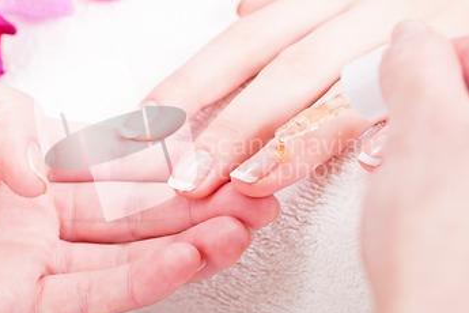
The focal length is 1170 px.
Seen from the camera, the spot at column 142, row 290 lies at a depth of 36 cm.
The distance between the lens and the white bottle cap at column 366, row 86 is 32 cm.
Of the spot at column 143, row 270 and the spot at column 397, row 217, the more remote from the camera is the spot at column 143, row 270.
The spot at column 15, row 259 is at a depth of 37 cm.
